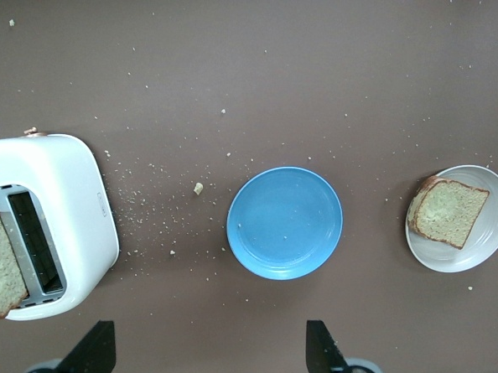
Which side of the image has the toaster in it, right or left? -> left
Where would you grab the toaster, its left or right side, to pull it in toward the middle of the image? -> right
